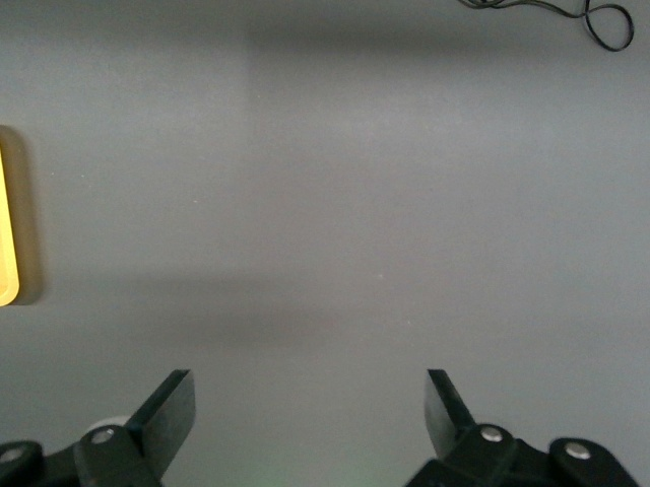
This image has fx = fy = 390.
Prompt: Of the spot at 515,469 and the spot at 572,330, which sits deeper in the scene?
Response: spot at 572,330

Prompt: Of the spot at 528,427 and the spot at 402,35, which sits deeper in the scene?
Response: spot at 528,427

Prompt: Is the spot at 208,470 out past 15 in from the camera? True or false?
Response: True

